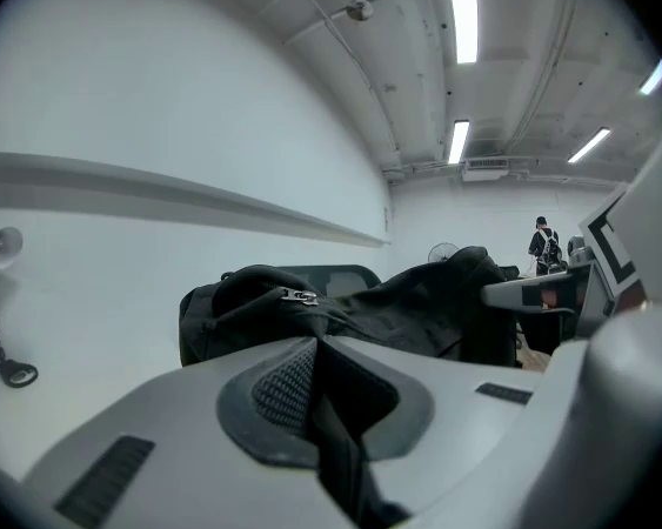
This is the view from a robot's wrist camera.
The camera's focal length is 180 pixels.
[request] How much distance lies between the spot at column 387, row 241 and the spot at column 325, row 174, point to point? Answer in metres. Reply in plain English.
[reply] Somewhere around 2.62 metres.
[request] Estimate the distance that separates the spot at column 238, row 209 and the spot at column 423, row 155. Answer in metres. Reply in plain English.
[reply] Close to 3.75 metres.
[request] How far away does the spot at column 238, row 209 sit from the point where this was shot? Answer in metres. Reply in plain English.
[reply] Approximately 0.89 metres.
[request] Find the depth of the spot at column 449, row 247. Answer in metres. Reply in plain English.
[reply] I'd estimate 3.55 metres.
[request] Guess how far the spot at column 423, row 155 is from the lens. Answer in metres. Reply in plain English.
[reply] Close to 3.04 metres.
